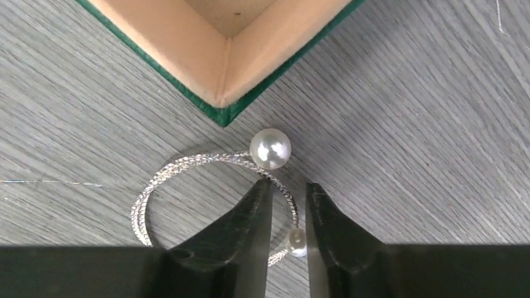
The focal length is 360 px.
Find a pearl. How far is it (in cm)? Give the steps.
Location: (270, 147)
Endpoints: (256, 134), (284, 163)
Size in the image = sqrt((284 - 256)**2 + (163 - 134)**2) = 40 px
Actual size ~ 1.6 cm
Depth = focal length * actual size / size in the image = 360 * 1.6 / 40 = 14.4 cm
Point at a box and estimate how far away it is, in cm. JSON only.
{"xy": [220, 6], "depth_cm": 11.3}
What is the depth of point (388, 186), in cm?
15.9
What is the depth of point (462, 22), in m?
0.130
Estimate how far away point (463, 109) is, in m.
0.146
